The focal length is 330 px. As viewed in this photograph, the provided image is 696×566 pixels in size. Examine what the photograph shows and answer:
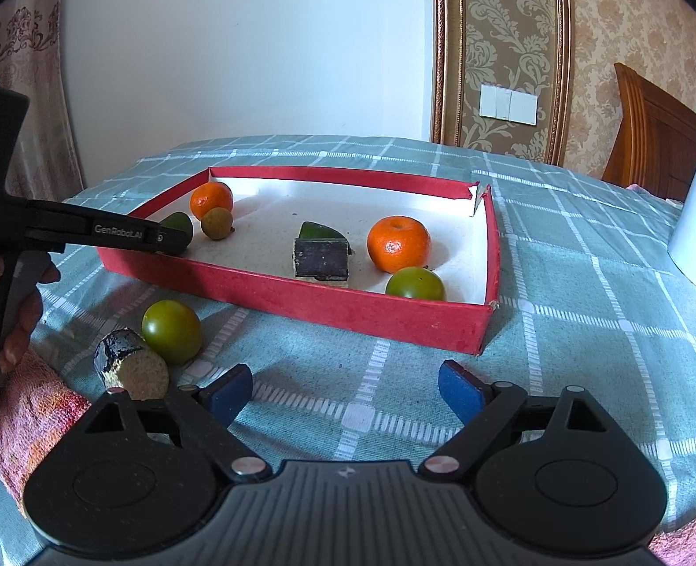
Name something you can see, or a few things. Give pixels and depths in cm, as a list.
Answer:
- green tomato (172,331): 15.2 cm
- checked table (591,314): 19.4 cm

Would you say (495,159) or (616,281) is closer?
(616,281)

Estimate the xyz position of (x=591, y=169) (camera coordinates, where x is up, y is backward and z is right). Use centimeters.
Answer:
(38.6, -83.4, 81.6)

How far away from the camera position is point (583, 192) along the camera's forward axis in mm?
421

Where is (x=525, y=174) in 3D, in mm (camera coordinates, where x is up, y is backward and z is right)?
(180, -466, 293)

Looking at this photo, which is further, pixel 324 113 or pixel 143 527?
pixel 324 113

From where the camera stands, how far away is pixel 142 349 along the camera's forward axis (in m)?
0.13

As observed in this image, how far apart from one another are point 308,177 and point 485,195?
0.18 meters

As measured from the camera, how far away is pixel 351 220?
0.980 feet

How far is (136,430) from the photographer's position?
6.1cm

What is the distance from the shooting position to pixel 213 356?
171 mm

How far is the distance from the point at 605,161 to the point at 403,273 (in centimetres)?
113.2

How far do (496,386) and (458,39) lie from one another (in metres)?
0.86

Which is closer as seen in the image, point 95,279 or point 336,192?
point 95,279

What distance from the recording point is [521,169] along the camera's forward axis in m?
0.48

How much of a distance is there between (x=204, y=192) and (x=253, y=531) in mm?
304

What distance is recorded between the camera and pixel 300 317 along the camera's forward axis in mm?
190

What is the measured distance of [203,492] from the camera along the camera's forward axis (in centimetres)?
4.5
